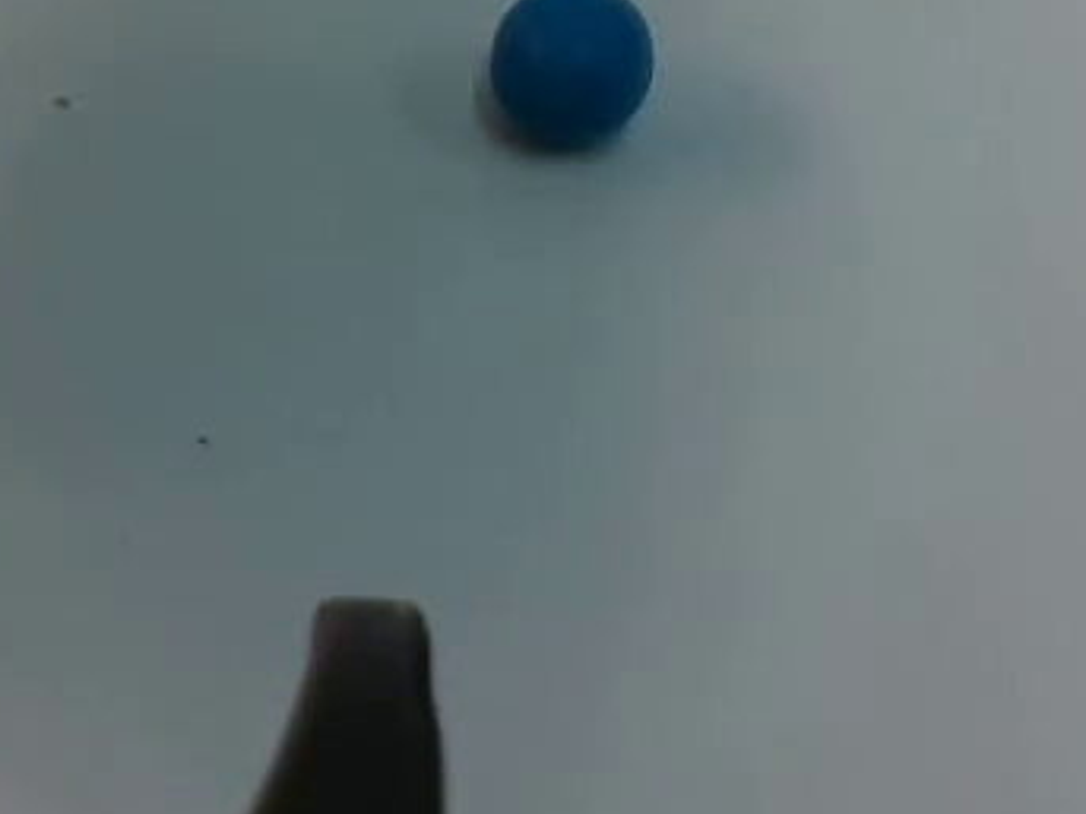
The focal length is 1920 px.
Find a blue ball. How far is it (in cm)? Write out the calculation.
Position in the image: (571, 58)
Edges: (491, 41), (647, 94)
Apparent size = √((647 − 491)² + (94 − 41)²) = 165 px
Physical size ≈ 4.3 cm
Depth = focal length × physical size ÷ apparent size = 1920 × 4.3 ÷ 165 = 50.0 cm
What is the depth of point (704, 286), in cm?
49.2
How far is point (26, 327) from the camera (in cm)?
48.8
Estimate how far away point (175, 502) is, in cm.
45.4
